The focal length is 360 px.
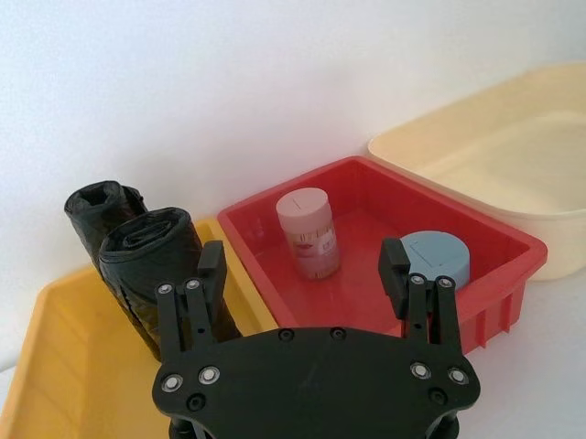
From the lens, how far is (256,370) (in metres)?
0.106

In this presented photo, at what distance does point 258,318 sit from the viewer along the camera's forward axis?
253 millimetres

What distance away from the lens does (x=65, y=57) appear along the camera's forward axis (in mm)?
286

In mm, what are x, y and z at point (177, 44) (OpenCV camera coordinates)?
(-104, -159, 322)

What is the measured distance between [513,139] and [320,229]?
1.359 feet

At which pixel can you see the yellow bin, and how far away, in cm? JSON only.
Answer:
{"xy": [55, 367], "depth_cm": 30.3}

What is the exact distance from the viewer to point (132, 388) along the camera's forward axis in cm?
31.6

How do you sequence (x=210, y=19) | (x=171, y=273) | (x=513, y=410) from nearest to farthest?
1. (x=171, y=273)
2. (x=513, y=410)
3. (x=210, y=19)

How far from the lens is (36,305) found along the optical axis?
0.335m

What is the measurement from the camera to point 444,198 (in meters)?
0.324

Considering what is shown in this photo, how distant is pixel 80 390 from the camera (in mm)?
321

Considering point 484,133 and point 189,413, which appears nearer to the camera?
point 189,413

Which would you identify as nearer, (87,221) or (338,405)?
(338,405)

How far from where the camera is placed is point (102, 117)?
12.33 inches

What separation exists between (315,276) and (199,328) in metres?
0.247

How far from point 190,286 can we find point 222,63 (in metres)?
0.268

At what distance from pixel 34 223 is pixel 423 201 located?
35.8cm

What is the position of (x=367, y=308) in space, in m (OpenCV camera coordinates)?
(0.070, 0.082, 0.334)
